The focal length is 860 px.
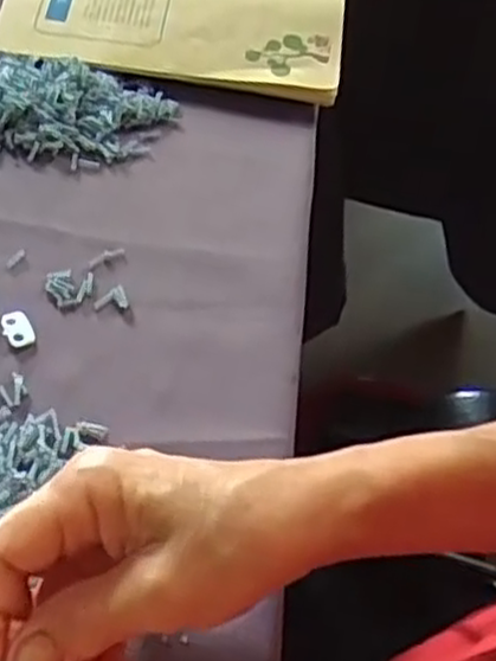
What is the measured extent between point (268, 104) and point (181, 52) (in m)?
0.061

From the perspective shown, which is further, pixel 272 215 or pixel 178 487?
pixel 272 215

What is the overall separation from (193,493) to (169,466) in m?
0.013

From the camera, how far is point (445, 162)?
0.805 m

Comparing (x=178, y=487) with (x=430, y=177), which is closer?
(x=178, y=487)

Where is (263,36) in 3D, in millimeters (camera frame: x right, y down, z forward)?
(9, -178, 513)

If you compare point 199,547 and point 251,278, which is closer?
point 199,547

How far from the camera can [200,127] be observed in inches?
19.29

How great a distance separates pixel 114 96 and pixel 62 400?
0.196 metres

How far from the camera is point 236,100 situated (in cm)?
50.1

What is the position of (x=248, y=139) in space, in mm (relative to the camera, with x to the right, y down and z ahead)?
(0, -111, 492)

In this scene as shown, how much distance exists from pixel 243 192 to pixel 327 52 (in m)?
0.113

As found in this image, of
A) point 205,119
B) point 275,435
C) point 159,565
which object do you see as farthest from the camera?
point 205,119

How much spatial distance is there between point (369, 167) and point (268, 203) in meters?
0.380

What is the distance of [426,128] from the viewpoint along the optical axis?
2.531ft

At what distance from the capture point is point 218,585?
0.881 feet

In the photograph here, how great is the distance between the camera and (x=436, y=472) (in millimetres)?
306

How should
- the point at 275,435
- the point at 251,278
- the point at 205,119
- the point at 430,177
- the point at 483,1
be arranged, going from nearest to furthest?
the point at 275,435
the point at 251,278
the point at 205,119
the point at 483,1
the point at 430,177

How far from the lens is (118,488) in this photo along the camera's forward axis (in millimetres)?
271

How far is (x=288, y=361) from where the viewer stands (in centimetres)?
40.4

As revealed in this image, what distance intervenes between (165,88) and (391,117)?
1.052 ft

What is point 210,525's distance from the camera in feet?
0.891

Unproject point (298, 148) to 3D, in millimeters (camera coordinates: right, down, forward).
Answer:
(29, -104, 488)
